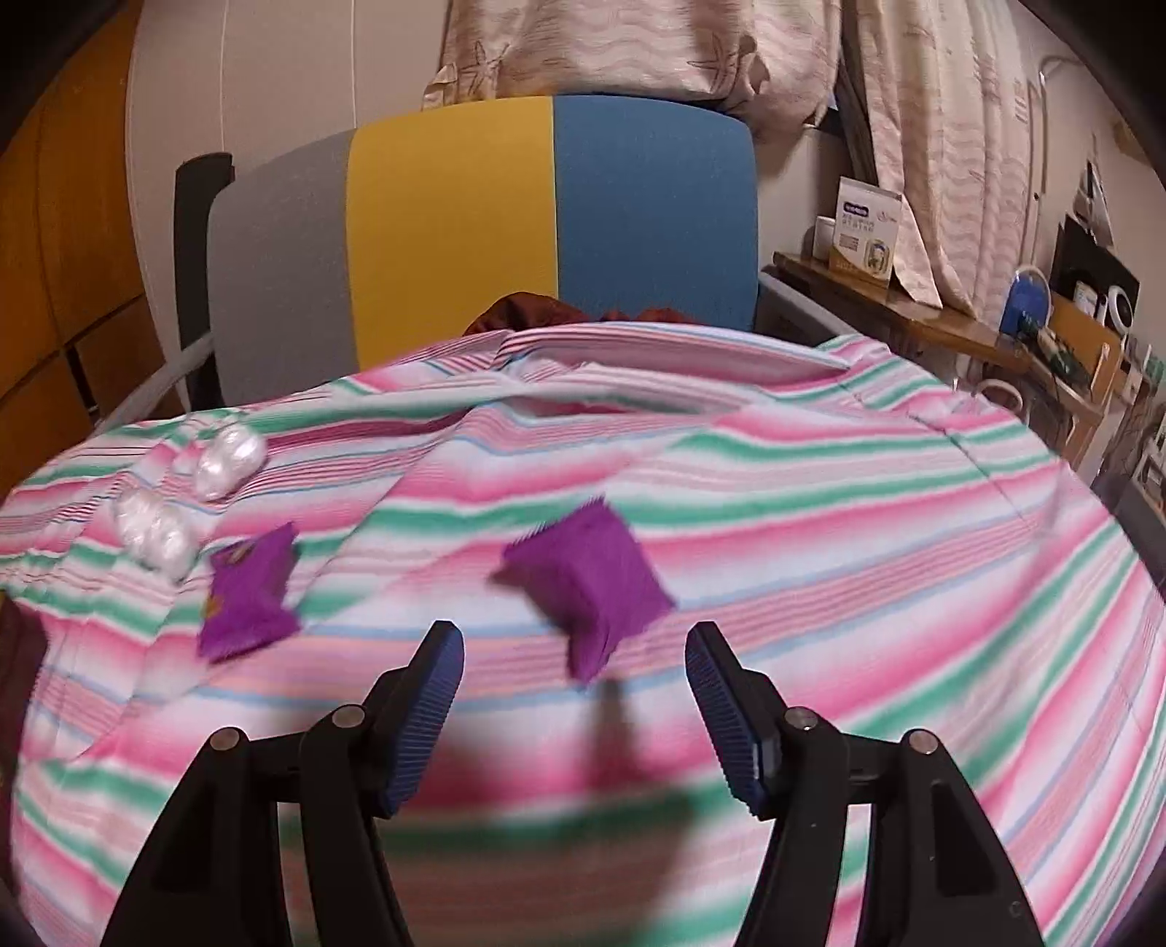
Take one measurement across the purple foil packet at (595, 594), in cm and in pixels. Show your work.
True span: about 5.2 cm
Opposite edges: (551, 523), (623, 639)
Apparent span = sqrt((623 - 551)^2 + (639 - 523)^2) = 137 px
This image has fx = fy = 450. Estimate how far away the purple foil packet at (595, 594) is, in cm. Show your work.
Depth = focal length * true span / apparent span = 450 * 5.2 / 137 = 17.1 cm
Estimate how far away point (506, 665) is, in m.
0.163
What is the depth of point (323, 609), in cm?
16.9
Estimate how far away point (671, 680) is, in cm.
16.0
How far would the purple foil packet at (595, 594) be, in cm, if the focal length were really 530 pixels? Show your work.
Depth = focal length * true span / apparent span = 530 * 5.2 / 137 = 20.1 cm
